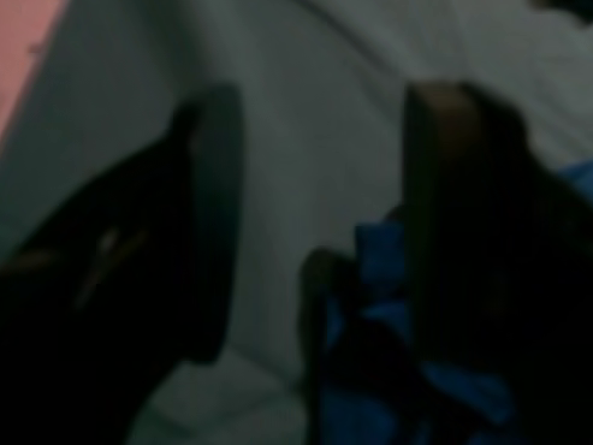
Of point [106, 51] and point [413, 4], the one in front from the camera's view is point [106, 51].
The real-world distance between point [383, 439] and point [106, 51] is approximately 17.7 centimeters.
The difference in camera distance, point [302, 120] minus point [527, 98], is -5.6 centimeters.
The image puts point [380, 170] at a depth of 27.8 centimeters.
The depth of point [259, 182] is 25.4 centimeters.
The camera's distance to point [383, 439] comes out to 25.3 centimeters.
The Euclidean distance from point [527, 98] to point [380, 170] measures 10.1 centimeters.
